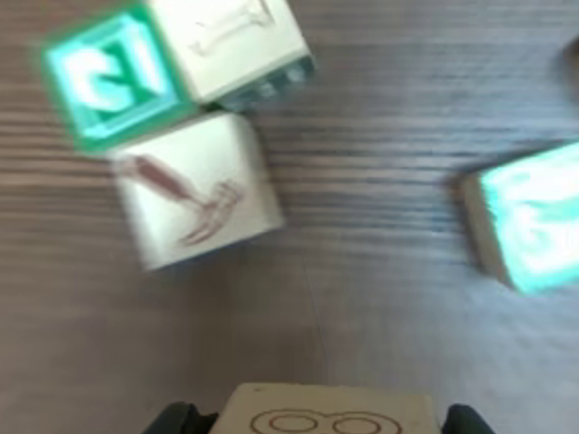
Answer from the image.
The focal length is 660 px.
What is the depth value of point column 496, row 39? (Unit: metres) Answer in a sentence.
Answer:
I'd say 0.180 meters.
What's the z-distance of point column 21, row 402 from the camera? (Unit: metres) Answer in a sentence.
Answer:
It's about 0.200 meters away.
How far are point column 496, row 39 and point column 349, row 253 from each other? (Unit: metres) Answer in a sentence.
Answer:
I'd say 0.072 meters.
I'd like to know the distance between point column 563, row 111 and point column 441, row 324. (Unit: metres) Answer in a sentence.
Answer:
That's roughly 0.067 meters.
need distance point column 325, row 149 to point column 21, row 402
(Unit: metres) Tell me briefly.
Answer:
approx 0.118 meters
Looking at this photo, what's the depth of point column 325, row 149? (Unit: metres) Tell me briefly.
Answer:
About 0.187 meters from the camera.
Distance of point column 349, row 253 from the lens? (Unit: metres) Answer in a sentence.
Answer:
Point column 349, row 253 sits about 0.187 meters away.
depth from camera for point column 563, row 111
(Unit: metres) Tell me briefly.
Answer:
Around 0.178 meters.
